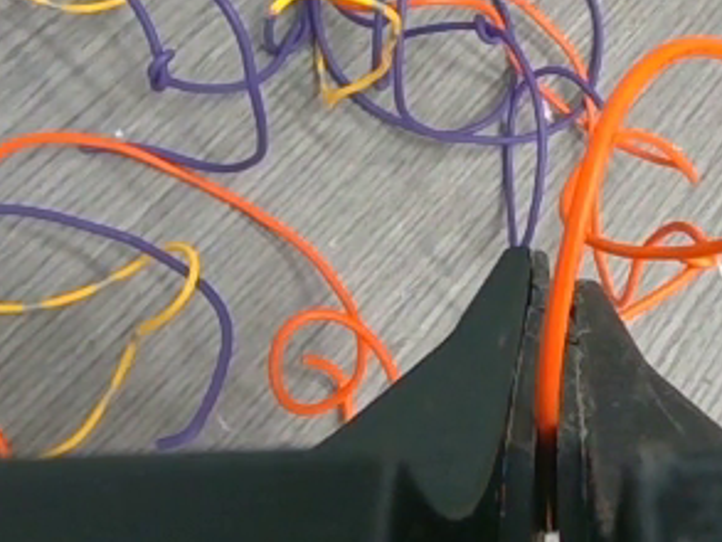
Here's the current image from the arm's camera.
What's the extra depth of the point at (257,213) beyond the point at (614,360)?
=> Approx. 5.1 in.
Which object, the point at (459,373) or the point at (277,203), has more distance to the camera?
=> The point at (277,203).
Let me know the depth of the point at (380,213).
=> Approx. 9.5 in.
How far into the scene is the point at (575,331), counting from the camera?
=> Approx. 4.4 in.
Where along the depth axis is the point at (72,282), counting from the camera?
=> Approx. 8.9 in.
